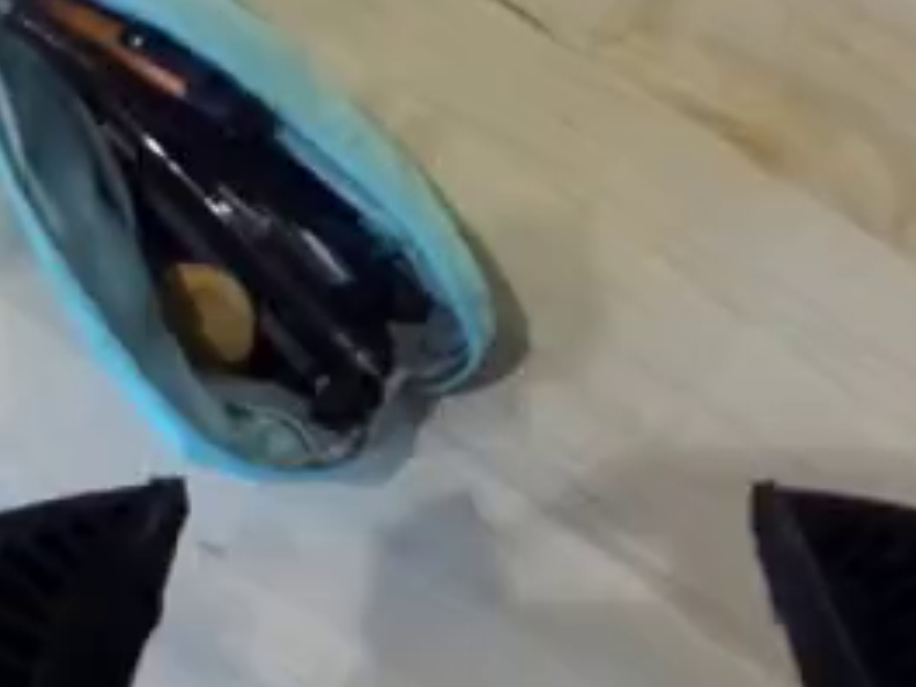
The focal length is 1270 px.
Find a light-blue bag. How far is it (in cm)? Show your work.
Pixel: (237, 418)
Edge pixels: (35, 250), (286, 47)
Size in pixels = √((286 - 35)² + (250 - 47)²) = 323 px
Physical size ≈ 8.9 cm
Depth = focal length · physical size / size in pixels = 1270 · 8.9 / 323 = 35.0 cm
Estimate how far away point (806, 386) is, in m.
0.420
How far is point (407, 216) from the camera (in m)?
0.346
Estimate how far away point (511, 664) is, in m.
0.425
